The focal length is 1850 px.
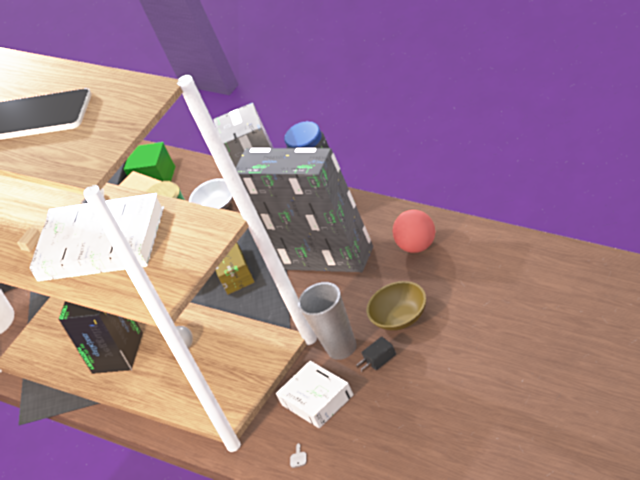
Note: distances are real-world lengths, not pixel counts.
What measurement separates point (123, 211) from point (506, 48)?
1.877m

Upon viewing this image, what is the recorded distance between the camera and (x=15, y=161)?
2493 millimetres

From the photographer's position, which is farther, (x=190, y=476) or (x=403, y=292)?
(x=190, y=476)

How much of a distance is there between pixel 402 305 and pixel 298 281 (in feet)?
0.668

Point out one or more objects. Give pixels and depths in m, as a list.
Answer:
- block (151,162): 3.195 m
- box (234,271): 2.953 m

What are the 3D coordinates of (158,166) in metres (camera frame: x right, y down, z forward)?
(-0.279, -0.127, 3.196)

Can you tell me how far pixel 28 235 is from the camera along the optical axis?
109.24 inches

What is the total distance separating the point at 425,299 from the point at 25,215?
2.057 ft

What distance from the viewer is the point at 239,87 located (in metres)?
4.636

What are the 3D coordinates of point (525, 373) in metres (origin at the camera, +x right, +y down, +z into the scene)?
(0.295, 0.192, 2.656)

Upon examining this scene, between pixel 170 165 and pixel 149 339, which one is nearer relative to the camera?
pixel 149 339

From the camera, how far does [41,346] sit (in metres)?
3.019

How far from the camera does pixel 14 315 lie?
3119mm

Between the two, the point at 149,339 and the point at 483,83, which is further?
the point at 483,83

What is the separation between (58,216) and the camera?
2765 millimetres

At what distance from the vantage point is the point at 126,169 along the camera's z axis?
3.205 m

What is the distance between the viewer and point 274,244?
115.60 inches

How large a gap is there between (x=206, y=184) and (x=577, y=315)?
2.496ft
